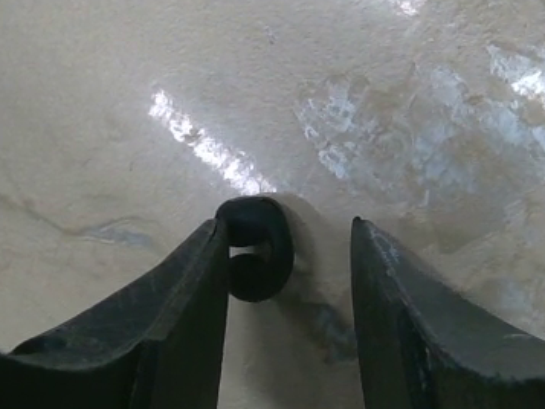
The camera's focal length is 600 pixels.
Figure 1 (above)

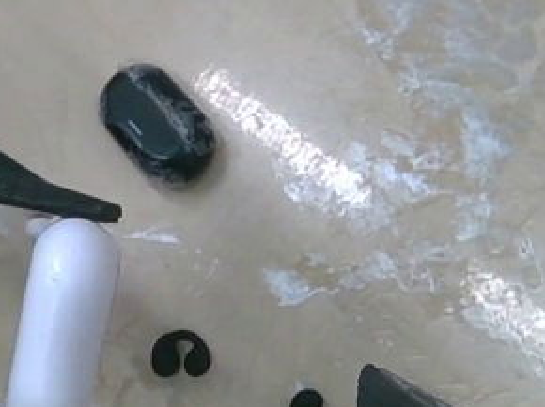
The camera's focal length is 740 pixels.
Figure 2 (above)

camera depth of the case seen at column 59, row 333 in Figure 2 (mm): 188
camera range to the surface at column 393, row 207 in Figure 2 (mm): 334
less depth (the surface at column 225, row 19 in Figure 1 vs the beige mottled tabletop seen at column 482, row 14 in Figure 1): beige mottled tabletop seen at column 482, row 14 in Figure 1
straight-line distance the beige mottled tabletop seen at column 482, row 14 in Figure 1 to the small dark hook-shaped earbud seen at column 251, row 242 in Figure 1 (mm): 80
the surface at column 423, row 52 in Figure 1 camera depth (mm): 144
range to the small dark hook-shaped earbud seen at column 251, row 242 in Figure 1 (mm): 157
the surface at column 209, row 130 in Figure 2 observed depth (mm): 344
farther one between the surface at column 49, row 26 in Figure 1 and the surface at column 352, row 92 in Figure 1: surface at column 49, row 26 in Figure 1
